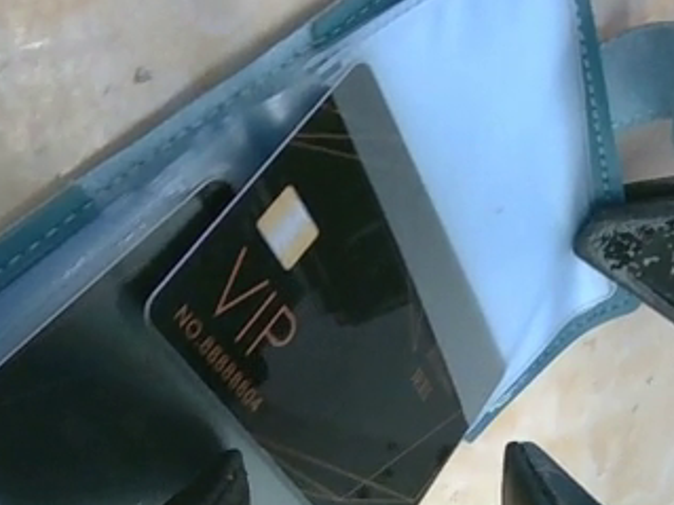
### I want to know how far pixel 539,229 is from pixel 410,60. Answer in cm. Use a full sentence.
The distance separating pixel 539,229 and pixel 410,60 is roughly 5.4 cm.

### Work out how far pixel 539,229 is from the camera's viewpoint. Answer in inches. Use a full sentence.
In this image, the depth of pixel 539,229 is roughly 7.4 in.

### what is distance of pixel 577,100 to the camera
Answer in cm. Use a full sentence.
Looking through the camera, pixel 577,100 is about 18.3 cm away.

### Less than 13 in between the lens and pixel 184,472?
yes

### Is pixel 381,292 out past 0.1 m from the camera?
yes

